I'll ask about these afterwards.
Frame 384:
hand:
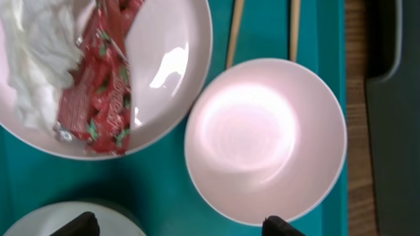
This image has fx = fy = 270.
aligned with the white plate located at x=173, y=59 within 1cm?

No

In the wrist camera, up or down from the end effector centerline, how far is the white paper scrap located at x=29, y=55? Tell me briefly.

Should be 4.0cm up.

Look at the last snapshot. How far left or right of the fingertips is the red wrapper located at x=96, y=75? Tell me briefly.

6.0cm left, roughly.

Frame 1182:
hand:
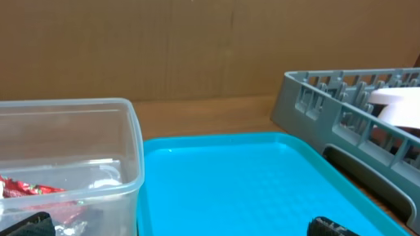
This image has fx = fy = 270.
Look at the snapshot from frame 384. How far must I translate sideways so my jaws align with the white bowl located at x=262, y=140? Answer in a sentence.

It's 6.9cm right.

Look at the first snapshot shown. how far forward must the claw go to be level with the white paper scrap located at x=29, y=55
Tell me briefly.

12.3cm more.

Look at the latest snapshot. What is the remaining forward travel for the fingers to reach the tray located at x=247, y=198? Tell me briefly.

20.9cm in the pointing direction.

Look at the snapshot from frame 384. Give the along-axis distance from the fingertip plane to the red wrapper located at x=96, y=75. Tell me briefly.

Approx. 11.4cm.

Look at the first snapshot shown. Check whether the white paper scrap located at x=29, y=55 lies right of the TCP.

No

